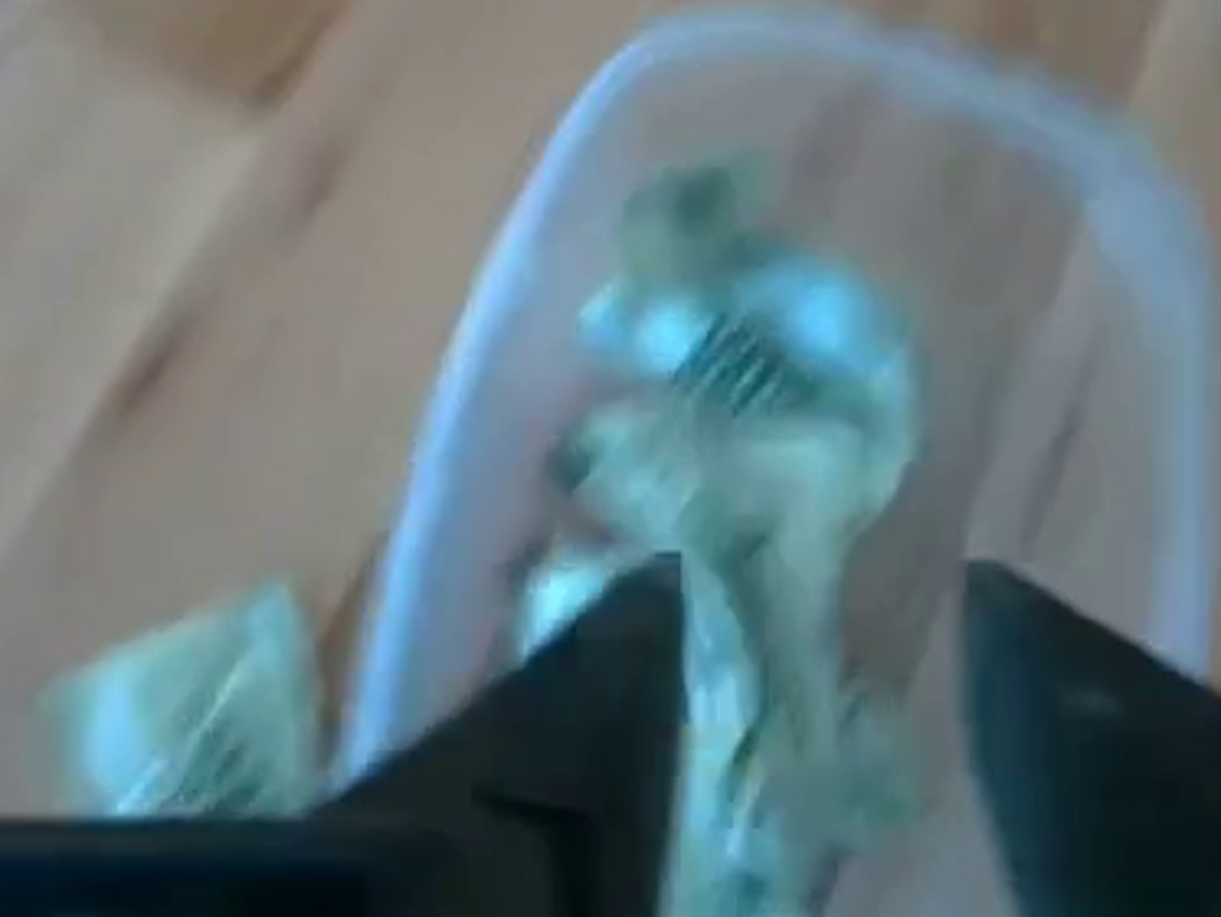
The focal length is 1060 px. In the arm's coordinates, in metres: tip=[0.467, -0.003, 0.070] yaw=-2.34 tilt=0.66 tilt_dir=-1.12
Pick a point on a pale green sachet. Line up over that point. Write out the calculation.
Pale green sachet: at (741, 784)
Spot straight below the gripper: (717, 650)
Gap right in the image ~ 0.003 m
Gap up in the image ~ -0.019 m
Image right, in the arm's axes = (cos(yaw), sin(yaw)) = (cos(-2.34), sin(-2.34)) = (-0.696, -0.718)
Image up, in the arm's axes = (-sin(yaw), cos(yaw)) = (0.718, -0.696)
Move = gap right * image right + gap up * image up = 0.003 * (-0.696, -0.718) + (-0.019) * (0.718, -0.696) = (-0.016, 0.011) m
New position = tip + move = (0.467, -0.003) + (-0.016, 0.011) = (0.451, 0.008) m
Distance to move = sqrt((-0.016)**2 + 0.011**2) = 0.019 m
Lined up before the move (within 0.02 m)? 0.019 < 0.02, so yes
